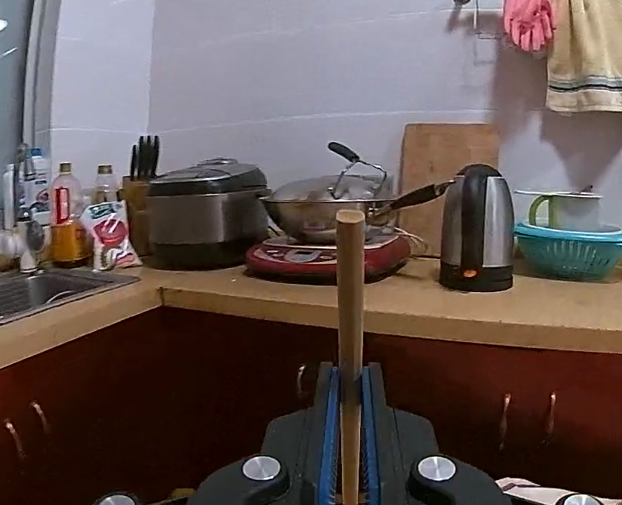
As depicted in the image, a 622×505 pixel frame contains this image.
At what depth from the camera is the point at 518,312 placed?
68.7 centimetres

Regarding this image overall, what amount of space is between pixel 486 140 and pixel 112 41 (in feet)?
4.091

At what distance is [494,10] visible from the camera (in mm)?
1046

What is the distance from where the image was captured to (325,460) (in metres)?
0.081

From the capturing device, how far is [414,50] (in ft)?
3.872

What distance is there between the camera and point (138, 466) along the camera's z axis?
2.744 ft

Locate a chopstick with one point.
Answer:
[349,305]

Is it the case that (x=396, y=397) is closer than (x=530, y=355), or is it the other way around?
(x=530, y=355)

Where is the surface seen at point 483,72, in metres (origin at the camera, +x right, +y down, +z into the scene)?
(0.449, -0.484, 1.113)

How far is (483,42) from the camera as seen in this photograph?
109.8 cm

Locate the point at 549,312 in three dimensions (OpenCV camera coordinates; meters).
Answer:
(0.379, 0.096, 0.672)

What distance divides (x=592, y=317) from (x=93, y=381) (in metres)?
0.851

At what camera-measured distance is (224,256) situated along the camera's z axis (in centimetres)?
104.9

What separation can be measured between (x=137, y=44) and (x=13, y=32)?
472 millimetres

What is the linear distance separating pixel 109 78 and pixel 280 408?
121.6cm

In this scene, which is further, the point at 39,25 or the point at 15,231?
the point at 39,25

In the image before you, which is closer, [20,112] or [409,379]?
[409,379]

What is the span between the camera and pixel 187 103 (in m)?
1.518
